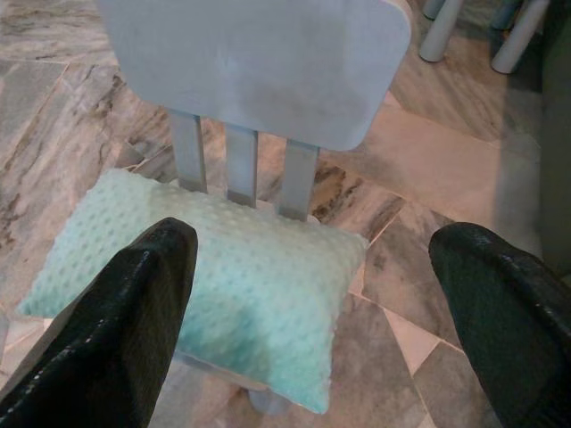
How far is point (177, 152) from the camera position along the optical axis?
0.56 m

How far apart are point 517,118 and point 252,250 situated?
39.66 inches

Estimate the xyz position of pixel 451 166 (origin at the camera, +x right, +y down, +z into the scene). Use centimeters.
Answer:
(45.1, -13.2, 99.7)

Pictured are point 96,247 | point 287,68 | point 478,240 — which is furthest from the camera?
point 96,247

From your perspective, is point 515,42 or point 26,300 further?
point 515,42

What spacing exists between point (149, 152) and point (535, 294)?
3.514ft

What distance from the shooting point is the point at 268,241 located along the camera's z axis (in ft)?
1.59

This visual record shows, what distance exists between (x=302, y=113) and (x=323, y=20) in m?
0.11

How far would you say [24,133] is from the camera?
1.06 m

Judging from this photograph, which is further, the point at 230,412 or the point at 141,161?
the point at 141,161

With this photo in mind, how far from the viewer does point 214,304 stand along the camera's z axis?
43.8 cm

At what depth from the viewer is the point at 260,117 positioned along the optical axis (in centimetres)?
44.9

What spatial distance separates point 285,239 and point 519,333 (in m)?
0.42

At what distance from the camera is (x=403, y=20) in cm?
31.8

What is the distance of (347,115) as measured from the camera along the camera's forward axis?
409mm

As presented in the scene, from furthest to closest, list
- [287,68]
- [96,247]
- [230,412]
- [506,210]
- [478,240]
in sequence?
[506,210] > [230,412] > [96,247] > [287,68] > [478,240]

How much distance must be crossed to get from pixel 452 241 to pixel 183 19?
0.39 metres

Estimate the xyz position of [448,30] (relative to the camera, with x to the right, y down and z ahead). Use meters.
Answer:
(0.498, -0.569, 1.115)

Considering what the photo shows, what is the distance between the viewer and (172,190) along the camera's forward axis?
0.54m

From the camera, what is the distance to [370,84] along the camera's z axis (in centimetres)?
37.2

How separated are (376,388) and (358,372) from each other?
0.156ft

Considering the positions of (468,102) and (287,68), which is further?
(468,102)

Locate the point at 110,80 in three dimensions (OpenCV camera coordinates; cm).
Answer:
(-57.1, -43.1, 115.9)
